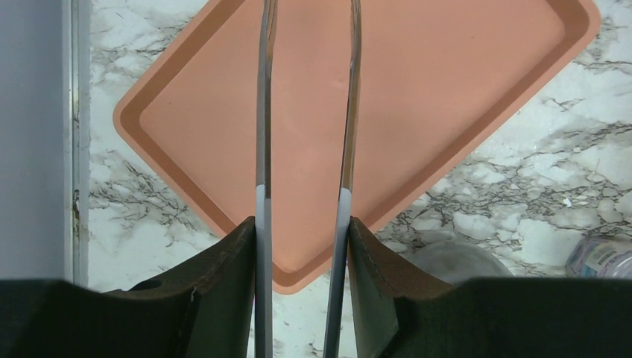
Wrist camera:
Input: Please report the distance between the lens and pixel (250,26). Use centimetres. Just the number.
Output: 27.6
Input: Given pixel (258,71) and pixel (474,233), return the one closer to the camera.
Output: pixel (258,71)
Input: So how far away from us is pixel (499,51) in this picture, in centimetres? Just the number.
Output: 26.1
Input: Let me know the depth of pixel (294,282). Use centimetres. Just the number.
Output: 28.2
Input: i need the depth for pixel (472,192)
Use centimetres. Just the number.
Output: 29.3
